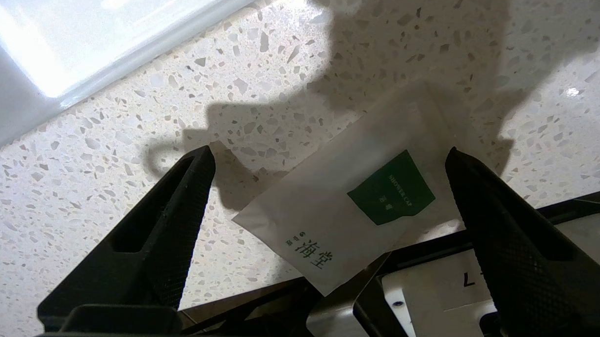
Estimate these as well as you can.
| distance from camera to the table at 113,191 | 15.3 cm. |
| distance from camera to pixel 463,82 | 11.7 cm. |
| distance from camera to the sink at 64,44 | 24.2 cm. |
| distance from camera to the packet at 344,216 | 14.5 cm. |
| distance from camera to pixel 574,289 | 6.4 cm. |
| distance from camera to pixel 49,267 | 18.7 cm. |
